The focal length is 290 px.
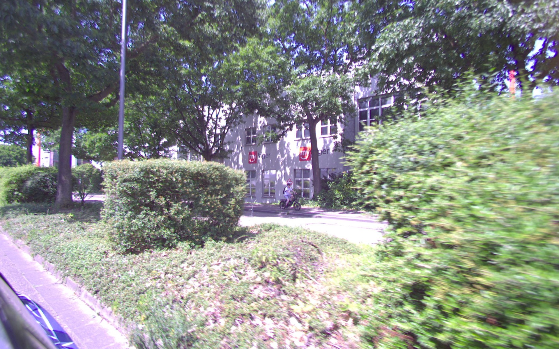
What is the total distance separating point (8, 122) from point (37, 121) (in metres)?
3.24

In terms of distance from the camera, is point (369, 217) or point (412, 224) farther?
point (369, 217)

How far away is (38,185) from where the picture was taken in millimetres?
11950

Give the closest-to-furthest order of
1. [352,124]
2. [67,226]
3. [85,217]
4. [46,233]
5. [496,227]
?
[46,233]
[67,226]
[85,217]
[496,227]
[352,124]

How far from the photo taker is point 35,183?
11.9 metres

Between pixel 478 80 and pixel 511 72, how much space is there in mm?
259

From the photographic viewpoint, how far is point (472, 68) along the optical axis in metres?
2.70

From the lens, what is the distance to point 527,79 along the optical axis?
7.87 ft

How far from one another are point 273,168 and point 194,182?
2737cm

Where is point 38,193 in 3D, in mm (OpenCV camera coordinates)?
(-9759, 797, 11967)

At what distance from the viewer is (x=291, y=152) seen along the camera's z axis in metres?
30.4

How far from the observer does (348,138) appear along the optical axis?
26070mm

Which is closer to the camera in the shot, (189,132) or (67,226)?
(67,226)

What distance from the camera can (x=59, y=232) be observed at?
7.13 metres

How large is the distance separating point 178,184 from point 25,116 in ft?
75.1

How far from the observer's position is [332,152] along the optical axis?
27.2 meters

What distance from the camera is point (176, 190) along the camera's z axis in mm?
4731

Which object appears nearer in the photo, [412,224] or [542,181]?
[542,181]

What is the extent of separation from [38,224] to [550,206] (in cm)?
1009

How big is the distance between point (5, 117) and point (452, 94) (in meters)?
28.6

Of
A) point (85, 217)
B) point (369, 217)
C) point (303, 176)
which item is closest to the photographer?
point (85, 217)

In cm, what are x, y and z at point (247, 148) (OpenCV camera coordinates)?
(-327, -294, 3470)

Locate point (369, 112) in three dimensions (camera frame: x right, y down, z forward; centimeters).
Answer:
(822, -516, 2532)
